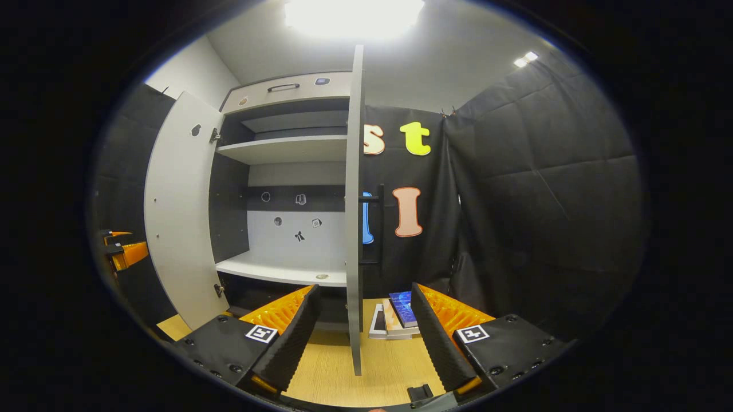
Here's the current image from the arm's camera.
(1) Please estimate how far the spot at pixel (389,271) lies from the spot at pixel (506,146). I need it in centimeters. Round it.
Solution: 80 centimeters
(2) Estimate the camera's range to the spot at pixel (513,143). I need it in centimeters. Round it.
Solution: 47 centimeters
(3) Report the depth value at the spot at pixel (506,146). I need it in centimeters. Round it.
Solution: 51 centimeters
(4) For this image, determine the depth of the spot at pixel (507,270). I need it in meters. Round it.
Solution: 0.51 meters
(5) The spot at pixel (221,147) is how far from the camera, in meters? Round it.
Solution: 0.35 meters
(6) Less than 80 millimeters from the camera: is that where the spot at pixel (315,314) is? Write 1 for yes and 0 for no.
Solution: 0
